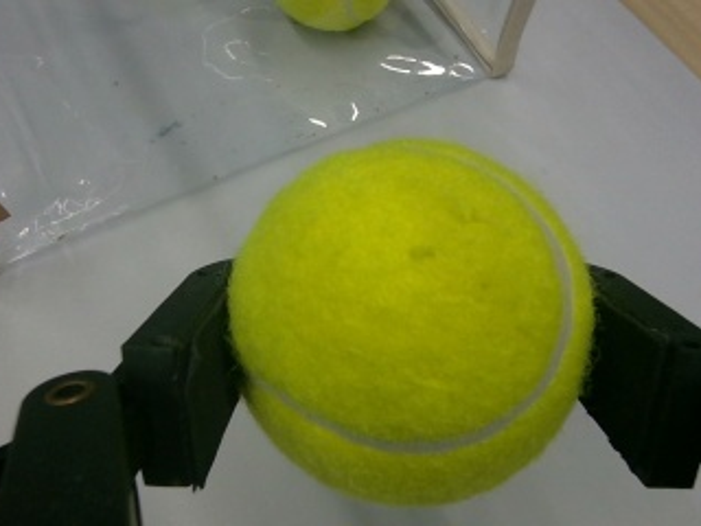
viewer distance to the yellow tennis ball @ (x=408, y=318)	7 cm
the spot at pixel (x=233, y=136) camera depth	21 cm
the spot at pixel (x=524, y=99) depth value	23 cm
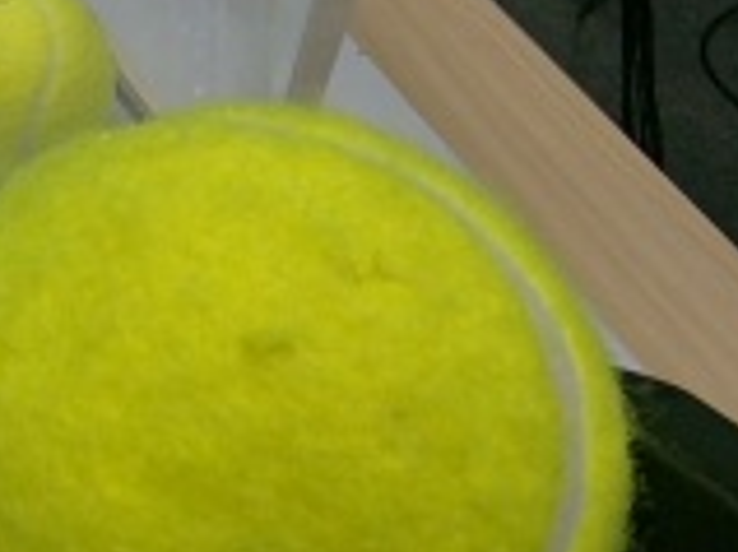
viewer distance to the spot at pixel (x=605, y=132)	46 cm
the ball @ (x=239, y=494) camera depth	7 cm
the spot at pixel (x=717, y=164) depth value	148 cm
